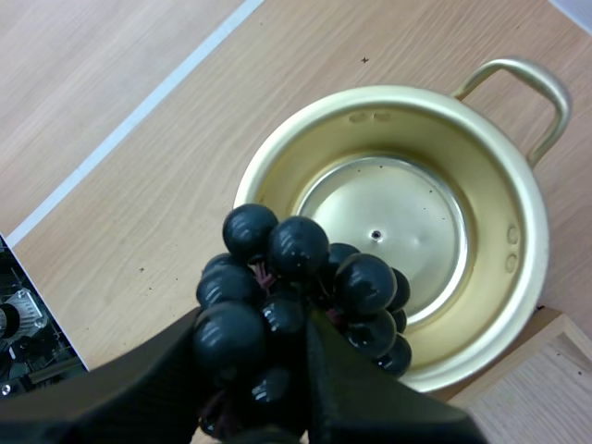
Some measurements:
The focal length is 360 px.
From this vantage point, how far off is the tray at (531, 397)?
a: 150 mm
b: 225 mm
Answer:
b
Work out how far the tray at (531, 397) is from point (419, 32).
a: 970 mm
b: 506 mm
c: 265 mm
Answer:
c
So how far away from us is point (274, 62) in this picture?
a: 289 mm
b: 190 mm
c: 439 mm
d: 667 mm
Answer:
a
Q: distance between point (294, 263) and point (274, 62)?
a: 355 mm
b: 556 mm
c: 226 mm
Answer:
c
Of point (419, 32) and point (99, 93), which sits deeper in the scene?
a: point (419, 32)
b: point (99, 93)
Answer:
b
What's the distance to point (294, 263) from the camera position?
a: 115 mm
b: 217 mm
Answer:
a
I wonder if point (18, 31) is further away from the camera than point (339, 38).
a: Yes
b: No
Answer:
a
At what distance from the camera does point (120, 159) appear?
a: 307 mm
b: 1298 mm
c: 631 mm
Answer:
a
